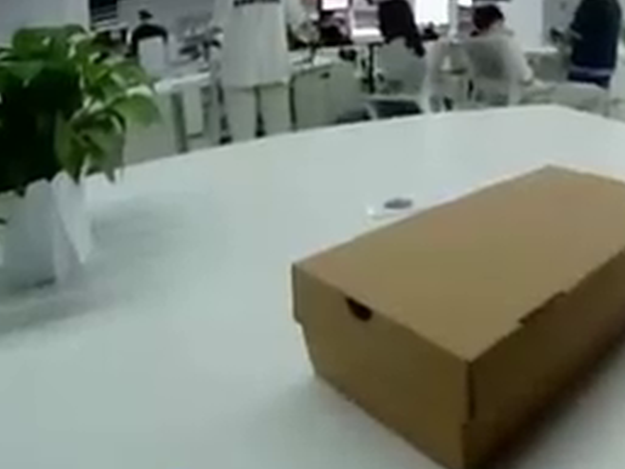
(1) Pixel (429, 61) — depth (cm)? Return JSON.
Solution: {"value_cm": 285.8}
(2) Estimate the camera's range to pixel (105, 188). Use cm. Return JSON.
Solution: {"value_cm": 100.3}
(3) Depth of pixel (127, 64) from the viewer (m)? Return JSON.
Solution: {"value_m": 0.650}
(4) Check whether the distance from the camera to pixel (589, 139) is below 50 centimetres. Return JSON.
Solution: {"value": false}
